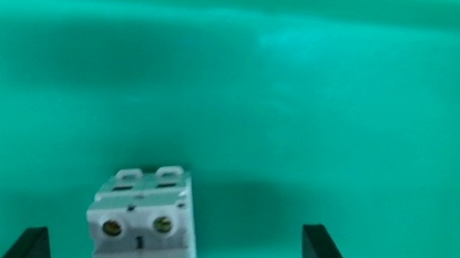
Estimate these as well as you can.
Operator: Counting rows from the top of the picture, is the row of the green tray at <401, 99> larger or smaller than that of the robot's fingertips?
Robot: The row number is smaller for the green tray at <401, 99>.
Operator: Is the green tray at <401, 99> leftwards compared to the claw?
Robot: no
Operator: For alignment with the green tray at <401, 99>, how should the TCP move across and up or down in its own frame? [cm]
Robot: You'd move 9.8 cm right and 4.7 cm up.
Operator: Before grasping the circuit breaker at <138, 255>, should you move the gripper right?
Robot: no
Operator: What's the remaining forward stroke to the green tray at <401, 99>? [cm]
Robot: Around 2.9 cm forward.
